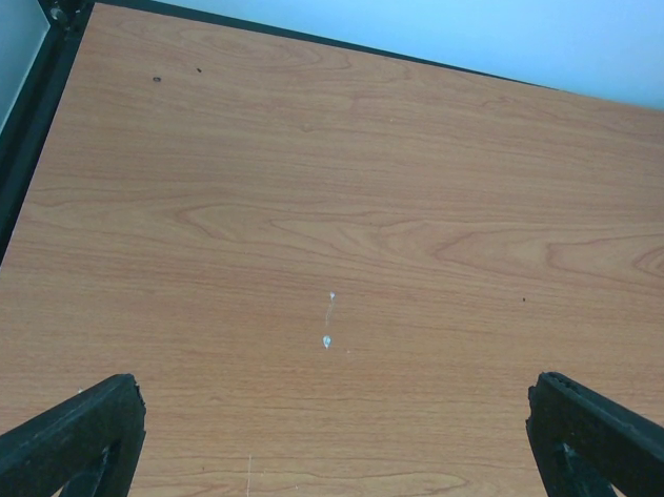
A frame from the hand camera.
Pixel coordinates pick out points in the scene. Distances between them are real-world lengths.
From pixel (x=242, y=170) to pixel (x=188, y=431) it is 19.4 centimeters.
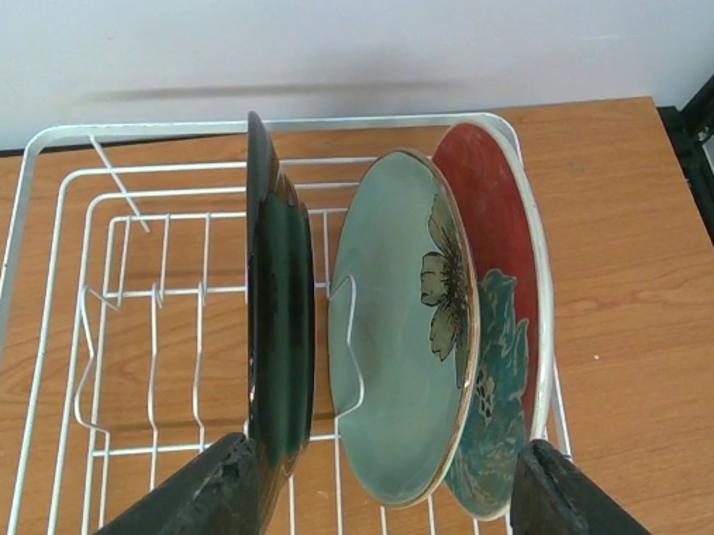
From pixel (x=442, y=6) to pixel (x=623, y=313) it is 27.4 centimeters.
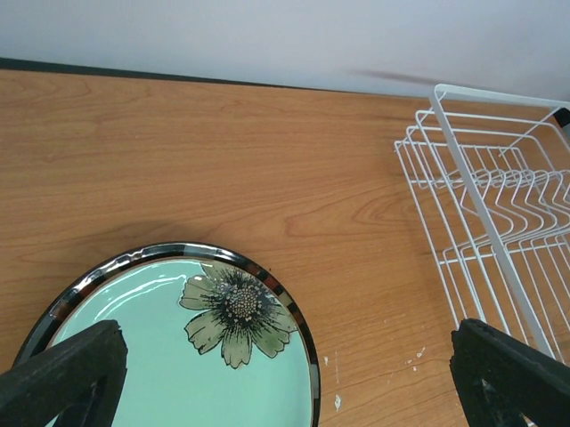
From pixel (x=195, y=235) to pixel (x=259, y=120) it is 17.4 centimeters.
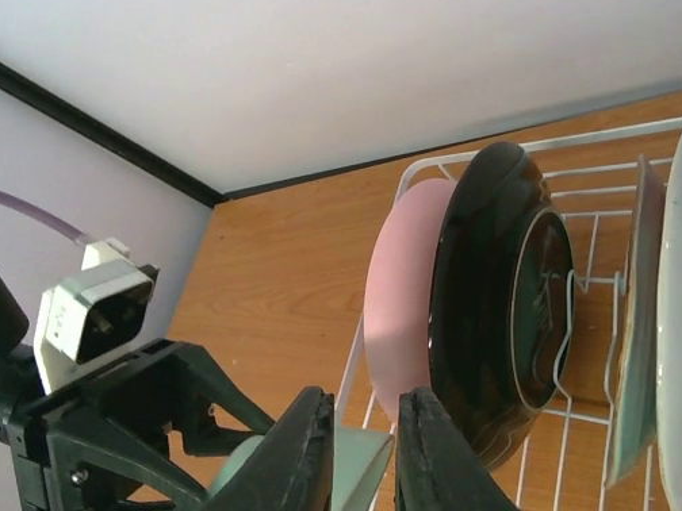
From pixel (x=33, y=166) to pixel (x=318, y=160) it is 46.1 centimeters.
